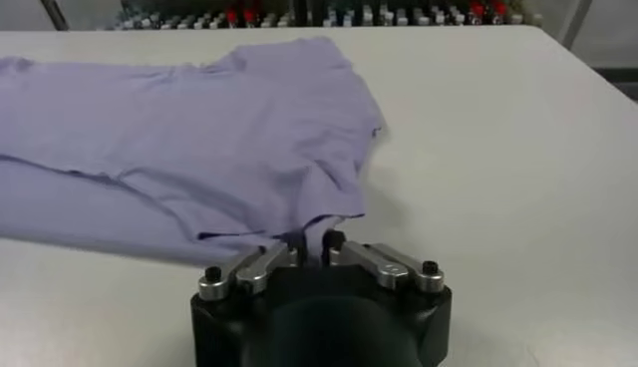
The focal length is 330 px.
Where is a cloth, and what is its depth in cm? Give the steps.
Position in the image: (229, 142)
Endpoints: (11, 163), (370, 140)
Apparent size = sqrt((370 - 11)**2 + (163 - 140)**2) = 360 px
Actual size ~ 34.9 cm
Distance = focal length * actual size / apparent size = 330 * 34.9 / 360 = 32.0 cm
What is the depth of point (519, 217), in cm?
24.5
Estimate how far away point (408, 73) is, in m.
0.43
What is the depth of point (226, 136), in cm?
32.9
